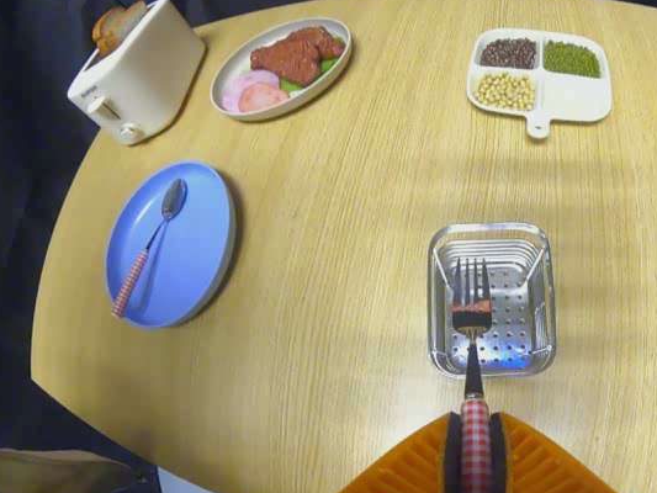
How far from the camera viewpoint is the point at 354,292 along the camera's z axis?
349 mm

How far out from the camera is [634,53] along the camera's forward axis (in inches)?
12.90

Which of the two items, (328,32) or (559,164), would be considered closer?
(559,164)

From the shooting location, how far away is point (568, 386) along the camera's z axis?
25.3cm

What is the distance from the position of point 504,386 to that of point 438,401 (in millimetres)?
55

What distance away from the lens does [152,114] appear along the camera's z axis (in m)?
0.504

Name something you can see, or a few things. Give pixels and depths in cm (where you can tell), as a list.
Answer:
- round blue plate (171, 244): 44.7 cm
- wire cutlery holder (504, 300)

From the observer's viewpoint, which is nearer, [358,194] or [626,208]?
[626,208]

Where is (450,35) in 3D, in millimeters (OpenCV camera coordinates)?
(128, -308, 429)

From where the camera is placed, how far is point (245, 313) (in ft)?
1.252

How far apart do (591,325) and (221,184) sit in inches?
15.54

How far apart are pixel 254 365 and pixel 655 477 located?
1.210ft

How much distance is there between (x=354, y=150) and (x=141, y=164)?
338 mm

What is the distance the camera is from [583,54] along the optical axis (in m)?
0.335

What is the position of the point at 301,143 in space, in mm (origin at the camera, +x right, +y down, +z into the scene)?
(-36, -128, 438)

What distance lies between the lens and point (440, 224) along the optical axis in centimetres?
34.2

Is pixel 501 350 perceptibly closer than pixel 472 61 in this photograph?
Yes

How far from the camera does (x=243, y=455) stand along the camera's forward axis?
1.094 feet
